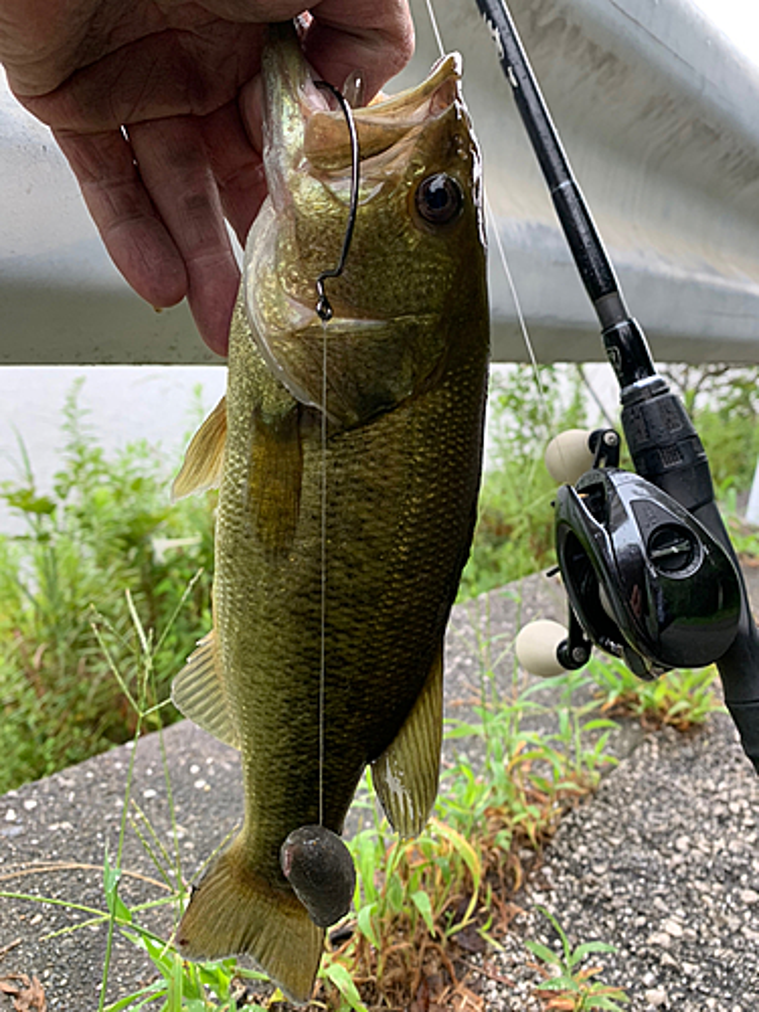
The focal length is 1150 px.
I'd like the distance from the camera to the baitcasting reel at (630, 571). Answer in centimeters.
36.0 cm.
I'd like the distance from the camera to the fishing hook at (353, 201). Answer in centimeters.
33.0 cm.
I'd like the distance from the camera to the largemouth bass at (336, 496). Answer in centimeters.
36.8 cm.
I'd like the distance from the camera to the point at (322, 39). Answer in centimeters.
39.0 cm.
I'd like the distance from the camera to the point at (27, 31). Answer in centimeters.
36.3 cm.
